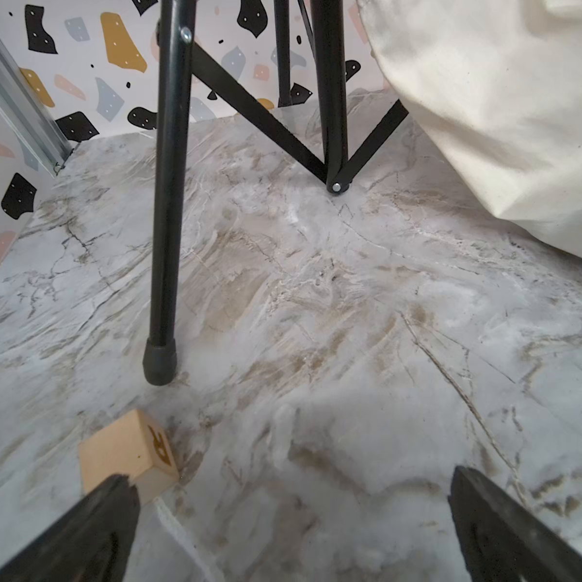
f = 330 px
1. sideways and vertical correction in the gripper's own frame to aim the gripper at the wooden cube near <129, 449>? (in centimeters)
7.1 centimeters to the left; 2.9 centimeters down.
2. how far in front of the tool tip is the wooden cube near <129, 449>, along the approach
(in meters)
Roughly 0.037 meters.
